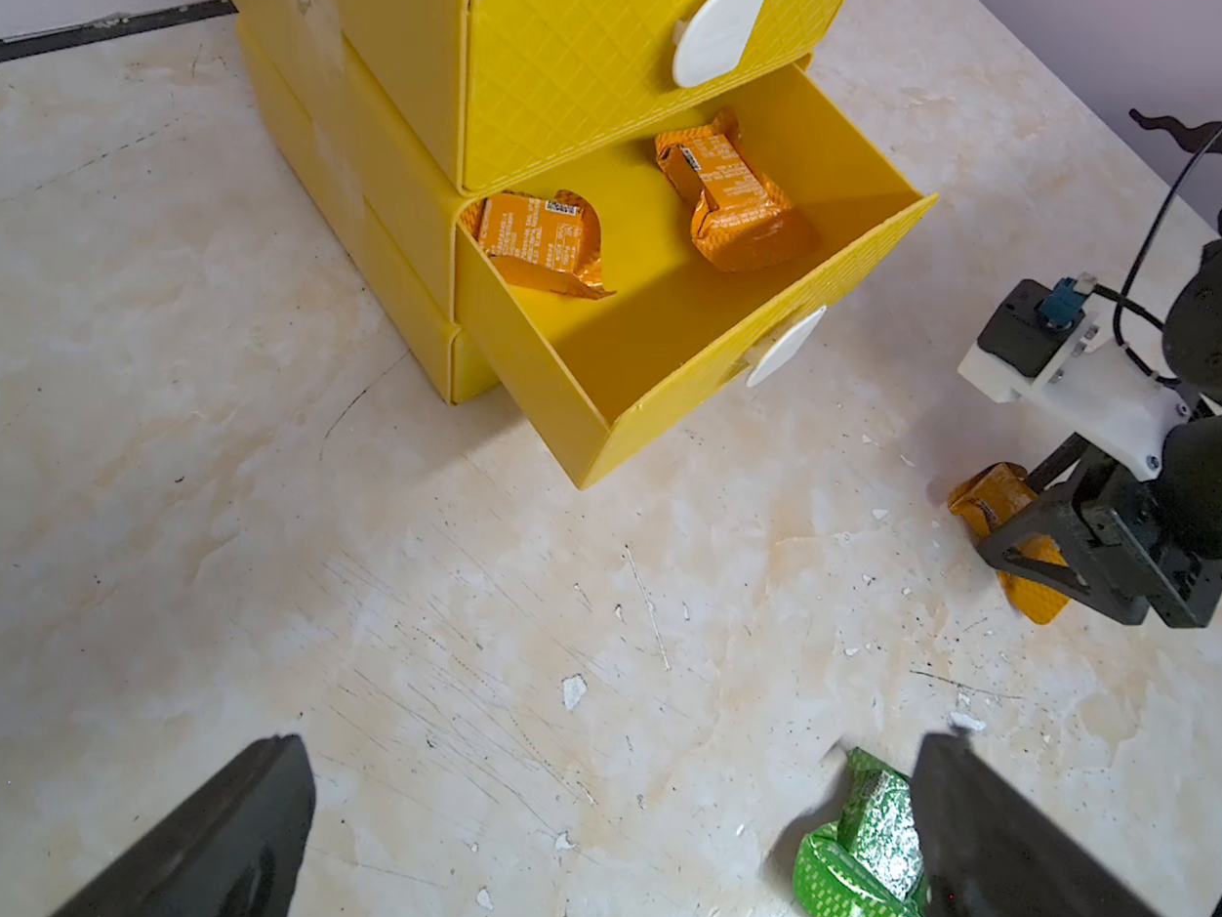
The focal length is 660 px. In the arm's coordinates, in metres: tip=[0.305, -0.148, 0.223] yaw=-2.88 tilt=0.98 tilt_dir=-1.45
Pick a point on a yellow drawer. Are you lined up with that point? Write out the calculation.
Yellow drawer: at (455, 366)
Where the gripper would land if lowered vertically: (497, 780)
Error right in the picture ≈ -0.033 m
Error up in the picture ≈ 0.156 m
Picture right, in the arm's axes = (cos(yaw), sin(yaw)) = (cos(-2.88), sin(-2.88)) = (-0.966, -0.259)
Picture up, in the arm's axes = (-sin(yaw), cos(yaw)) = (0.259, -0.966)
Move = error right * picture right + error up * picture up = -0.033 * (-0.966, -0.259) + 0.156 * (0.259, -0.966) = (0.072, -0.142) m
Target = tip + move = (0.305, -0.148) + (0.072, -0.142) = (0.377, -0.290) m
Length of the move = sqrt(0.072^2 + (-0.142)^2) = 0.159 m
Lined up (within 0.02 m)? 0.159 >= 0.02, so no
